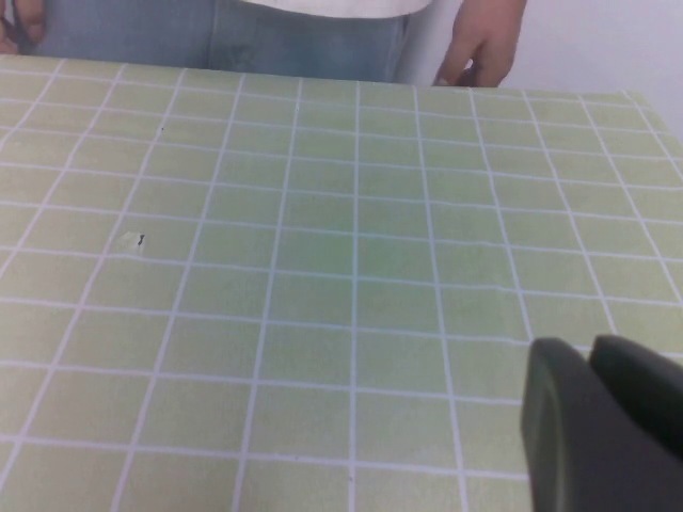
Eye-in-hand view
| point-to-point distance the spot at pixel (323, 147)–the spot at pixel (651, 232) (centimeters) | 27.9 |
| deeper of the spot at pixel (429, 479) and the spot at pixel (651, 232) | spot at pixel (651, 232) |
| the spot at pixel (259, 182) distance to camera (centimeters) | 52.0 |
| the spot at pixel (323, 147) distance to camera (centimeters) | 57.5 |
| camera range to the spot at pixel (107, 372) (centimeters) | 35.7 |
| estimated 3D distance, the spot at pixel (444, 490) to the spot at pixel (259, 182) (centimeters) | 29.2 |
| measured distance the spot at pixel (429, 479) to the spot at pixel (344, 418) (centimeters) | 5.4 |
